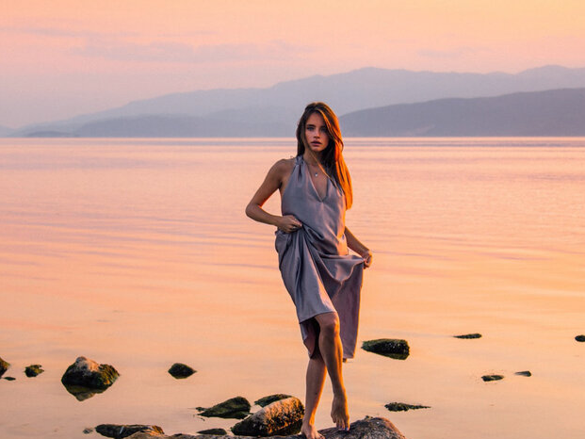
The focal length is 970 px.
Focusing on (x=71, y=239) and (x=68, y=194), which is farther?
(x=68, y=194)

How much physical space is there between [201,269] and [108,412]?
977cm

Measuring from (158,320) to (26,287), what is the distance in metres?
3.81

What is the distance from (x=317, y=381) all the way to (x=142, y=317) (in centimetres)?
706

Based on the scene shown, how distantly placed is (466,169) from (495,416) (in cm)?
6013

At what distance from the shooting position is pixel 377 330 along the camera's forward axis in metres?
13.3

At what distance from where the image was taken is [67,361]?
11162 mm

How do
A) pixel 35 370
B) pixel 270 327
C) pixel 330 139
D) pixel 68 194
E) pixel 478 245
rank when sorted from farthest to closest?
pixel 68 194 > pixel 478 245 > pixel 270 327 > pixel 35 370 > pixel 330 139

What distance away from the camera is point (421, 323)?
1371 cm

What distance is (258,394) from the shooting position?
32.5ft

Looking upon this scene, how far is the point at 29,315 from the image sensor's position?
13.9 m

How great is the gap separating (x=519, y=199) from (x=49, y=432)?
32281mm

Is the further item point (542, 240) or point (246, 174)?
point (246, 174)

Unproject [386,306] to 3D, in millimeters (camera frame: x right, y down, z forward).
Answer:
(1459, 1356, 15215)

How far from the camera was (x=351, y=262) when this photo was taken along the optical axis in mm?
7374

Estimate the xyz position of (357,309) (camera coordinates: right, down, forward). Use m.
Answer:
(0.50, 0.70, 7.55)

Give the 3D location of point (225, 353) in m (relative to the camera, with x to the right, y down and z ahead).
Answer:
(-0.81, 1.61, 11.68)

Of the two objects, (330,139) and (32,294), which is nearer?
(330,139)

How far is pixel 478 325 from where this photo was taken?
13552 mm

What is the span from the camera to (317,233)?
725cm

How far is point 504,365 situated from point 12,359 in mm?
5659

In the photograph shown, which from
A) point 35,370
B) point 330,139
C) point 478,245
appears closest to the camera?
point 330,139

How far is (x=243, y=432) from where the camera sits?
8.34m
